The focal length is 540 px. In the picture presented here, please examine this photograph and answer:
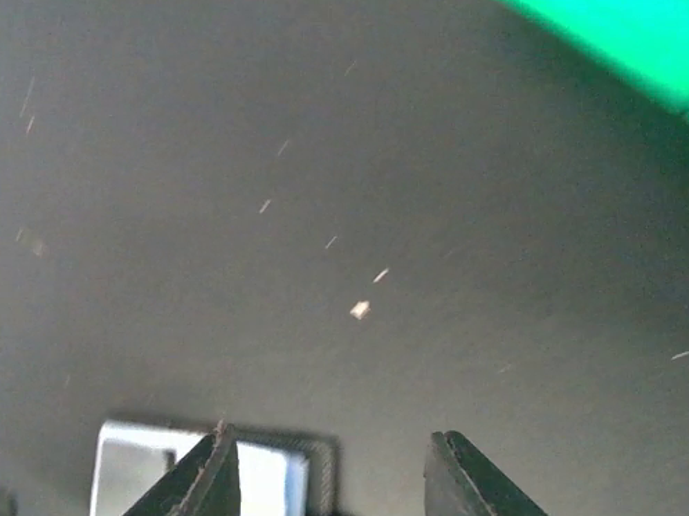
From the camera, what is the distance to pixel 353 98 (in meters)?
0.27

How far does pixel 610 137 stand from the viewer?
0.21 m

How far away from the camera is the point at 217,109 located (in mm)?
317

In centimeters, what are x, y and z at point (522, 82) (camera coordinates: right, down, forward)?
(7.4, -7.4, 23.2)

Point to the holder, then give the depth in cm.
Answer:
(274,498), 22.6 cm

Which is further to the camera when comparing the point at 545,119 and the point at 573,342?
the point at 545,119

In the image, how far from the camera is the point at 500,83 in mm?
237

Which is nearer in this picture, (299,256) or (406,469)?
(406,469)

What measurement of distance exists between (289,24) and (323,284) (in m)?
0.15

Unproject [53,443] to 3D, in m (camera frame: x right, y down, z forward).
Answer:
(-0.185, 0.118, 0.329)

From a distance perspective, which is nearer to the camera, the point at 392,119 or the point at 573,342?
the point at 573,342

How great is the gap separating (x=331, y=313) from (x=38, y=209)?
26.7cm

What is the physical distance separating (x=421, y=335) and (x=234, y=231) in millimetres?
120

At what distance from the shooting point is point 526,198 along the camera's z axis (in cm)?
22.1

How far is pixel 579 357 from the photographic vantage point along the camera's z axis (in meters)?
0.20

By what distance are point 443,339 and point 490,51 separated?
0.418 feet

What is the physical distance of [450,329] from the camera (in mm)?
224

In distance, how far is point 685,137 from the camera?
199 mm
